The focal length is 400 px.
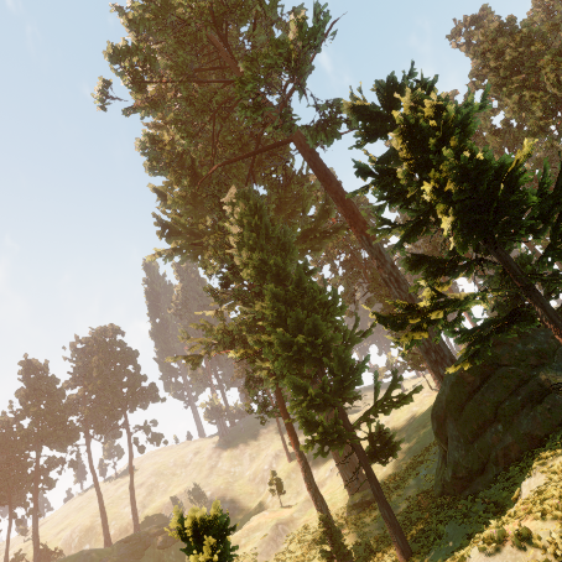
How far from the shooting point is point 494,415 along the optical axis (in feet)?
63.8

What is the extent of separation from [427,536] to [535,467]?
824 cm

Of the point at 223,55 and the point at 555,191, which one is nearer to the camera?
the point at 555,191

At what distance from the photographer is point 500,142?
181 feet

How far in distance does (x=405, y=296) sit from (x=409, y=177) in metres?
12.9

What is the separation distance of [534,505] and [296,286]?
1475cm

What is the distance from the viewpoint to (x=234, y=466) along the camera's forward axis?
72.9m

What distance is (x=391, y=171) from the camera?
17.0 m

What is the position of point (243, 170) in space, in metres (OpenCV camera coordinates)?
(-3.87, -11.15, 40.33)

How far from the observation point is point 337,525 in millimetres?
30551

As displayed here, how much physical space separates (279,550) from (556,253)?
100 ft

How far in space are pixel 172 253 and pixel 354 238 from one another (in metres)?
23.3

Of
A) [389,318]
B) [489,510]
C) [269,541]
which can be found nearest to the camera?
[389,318]

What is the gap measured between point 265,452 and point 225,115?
2352 inches

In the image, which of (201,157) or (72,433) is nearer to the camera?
(201,157)

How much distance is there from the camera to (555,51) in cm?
3294

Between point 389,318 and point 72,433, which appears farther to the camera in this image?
point 72,433

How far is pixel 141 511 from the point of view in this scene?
220 ft

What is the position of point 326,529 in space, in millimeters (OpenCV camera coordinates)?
(2573, 14273, 22365)

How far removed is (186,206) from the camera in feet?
150

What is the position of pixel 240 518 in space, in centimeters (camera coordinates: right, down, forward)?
(-594, 3475, 5678)

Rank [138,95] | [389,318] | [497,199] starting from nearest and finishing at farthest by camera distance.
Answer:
[497,199] → [389,318] → [138,95]

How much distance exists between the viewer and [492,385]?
19854 mm
